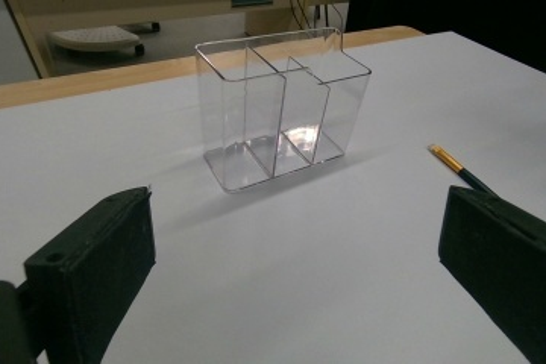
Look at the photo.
Question: Could you tell me whether the organizer at pixel (282,84) would fit into a gap 7 centimeters wide? Answer yes or no.
Answer: No

